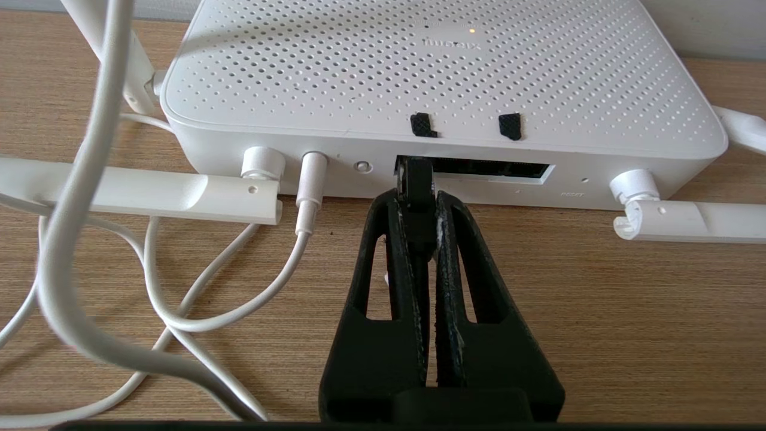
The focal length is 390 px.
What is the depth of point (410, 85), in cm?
13.7
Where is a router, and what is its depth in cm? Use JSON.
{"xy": [443, 77], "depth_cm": 14.1}
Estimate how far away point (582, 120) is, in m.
0.136
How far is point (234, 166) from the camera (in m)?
0.134
